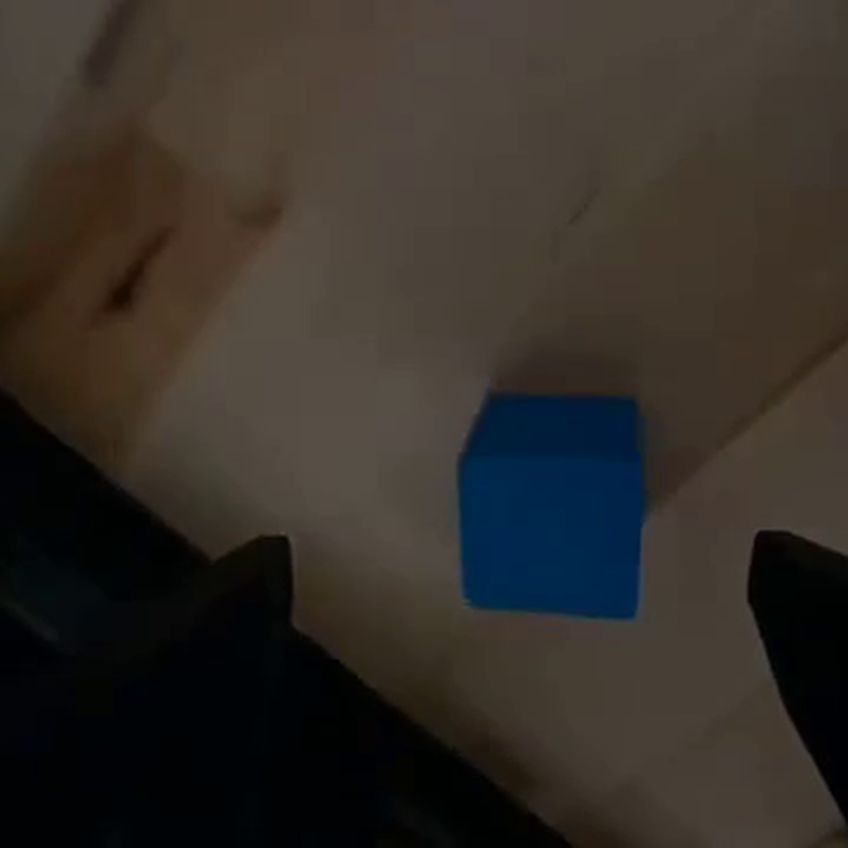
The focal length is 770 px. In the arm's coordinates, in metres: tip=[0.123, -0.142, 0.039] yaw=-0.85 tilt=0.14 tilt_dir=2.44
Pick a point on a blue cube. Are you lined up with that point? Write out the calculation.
Blue cube: at (552, 500)
Spot straight below the gripper: (532, 529)
Offset right in the picture ~ 0.003 m
Offset up in the picture ~ 0.004 m
Picture right, in the arm's axes = (cos(yaw), sin(yaw)) = (cos(-0.85), sin(-0.85)) = (0.660, -0.751)
Picture up, in the arm's axes = (-sin(yaw), cos(yaw)) = (0.751, 0.660)
Move = offset right * picture right + offset up * picture up = 0.003 * (0.660, -0.751) + 0.004 * (0.751, 0.660) = (0.005, 0.000) m
Goal = tip + move = (0.123, -0.142) + (0.005, 0.000) = (0.128, -0.142) m
Distance to move = sqrt(0.005**2 + 0.000**2) = 0.005 m
Lined up (within 0.02 m)? 0.005 < 0.02, so yes
